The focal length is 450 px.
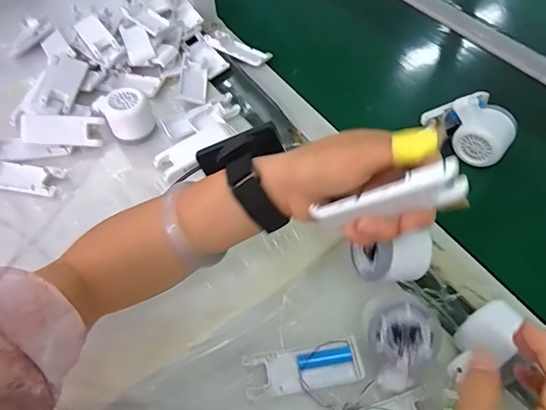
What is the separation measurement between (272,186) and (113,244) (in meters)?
0.141

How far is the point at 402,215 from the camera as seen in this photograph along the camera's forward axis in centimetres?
32.5

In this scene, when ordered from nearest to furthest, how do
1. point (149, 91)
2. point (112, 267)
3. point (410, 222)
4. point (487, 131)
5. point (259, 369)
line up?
point (410, 222) < point (112, 267) < point (259, 369) < point (487, 131) < point (149, 91)

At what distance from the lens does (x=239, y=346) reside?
1.421ft

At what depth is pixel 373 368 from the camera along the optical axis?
402 mm

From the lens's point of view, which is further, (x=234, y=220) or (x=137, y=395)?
(x=137, y=395)

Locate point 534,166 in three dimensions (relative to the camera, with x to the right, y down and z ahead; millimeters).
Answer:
(431, -63, 753)

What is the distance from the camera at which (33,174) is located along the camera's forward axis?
57.0 cm

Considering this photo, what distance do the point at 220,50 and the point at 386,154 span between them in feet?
1.580

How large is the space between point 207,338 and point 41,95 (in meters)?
0.426

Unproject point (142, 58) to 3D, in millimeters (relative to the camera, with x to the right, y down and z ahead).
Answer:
(-194, -217, 674)

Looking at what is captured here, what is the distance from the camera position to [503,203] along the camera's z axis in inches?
30.56

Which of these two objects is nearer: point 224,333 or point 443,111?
point 224,333

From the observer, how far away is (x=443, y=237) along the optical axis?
491 millimetres

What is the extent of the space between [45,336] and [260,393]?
19.6cm

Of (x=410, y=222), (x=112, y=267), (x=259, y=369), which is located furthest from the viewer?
(x=259, y=369)

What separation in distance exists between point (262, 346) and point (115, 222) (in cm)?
18.0

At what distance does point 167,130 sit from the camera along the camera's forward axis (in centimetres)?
60.1

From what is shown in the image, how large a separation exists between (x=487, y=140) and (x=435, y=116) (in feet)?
0.233

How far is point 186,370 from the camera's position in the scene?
1.381 feet

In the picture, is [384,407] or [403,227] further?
[384,407]

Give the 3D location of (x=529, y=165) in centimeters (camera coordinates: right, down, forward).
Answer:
(42.4, -6.5, 75.7)

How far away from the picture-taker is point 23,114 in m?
0.609
